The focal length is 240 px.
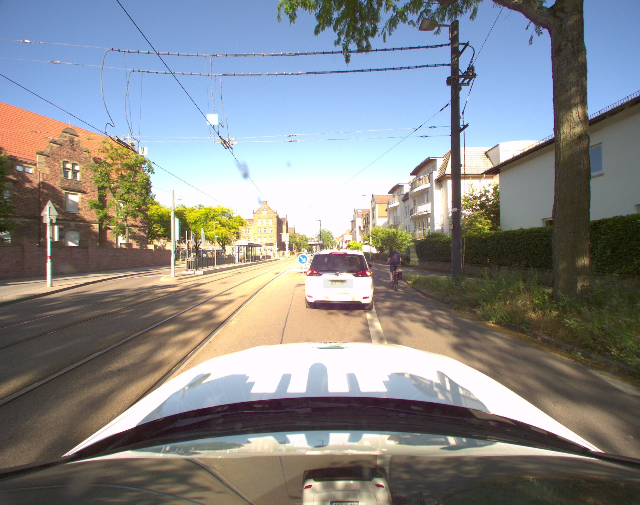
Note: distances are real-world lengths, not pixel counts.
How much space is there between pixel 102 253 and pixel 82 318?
2092cm

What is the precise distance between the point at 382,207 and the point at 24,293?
4798cm

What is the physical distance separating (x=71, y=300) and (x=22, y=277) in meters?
12.1

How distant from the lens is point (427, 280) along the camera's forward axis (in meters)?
10.4

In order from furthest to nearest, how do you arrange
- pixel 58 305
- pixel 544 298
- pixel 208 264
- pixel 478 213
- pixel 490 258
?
pixel 208 264
pixel 478 213
pixel 490 258
pixel 58 305
pixel 544 298

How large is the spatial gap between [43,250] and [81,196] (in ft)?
68.4

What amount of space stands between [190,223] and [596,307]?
200ft

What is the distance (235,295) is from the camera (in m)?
8.89

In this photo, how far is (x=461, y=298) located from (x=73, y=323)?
968 centimetres

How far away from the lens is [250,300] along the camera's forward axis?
7869mm

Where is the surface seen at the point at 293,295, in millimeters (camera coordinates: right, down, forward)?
(-1091, 1563, 8582)

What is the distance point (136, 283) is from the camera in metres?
13.0

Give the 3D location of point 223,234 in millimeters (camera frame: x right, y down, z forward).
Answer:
(-21827, -3561, 51771)

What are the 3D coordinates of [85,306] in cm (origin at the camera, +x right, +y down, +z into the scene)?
(-763, 176, 765)

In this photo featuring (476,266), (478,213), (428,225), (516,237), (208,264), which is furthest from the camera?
(428,225)

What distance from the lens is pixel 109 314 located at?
6.55 meters

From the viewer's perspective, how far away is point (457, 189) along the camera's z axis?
861 centimetres

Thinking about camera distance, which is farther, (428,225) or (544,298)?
(428,225)

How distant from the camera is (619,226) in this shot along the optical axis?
20.9ft

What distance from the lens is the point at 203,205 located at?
193ft

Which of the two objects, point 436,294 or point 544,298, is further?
point 436,294

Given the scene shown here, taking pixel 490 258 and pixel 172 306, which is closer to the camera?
pixel 172 306

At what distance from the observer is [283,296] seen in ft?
27.9
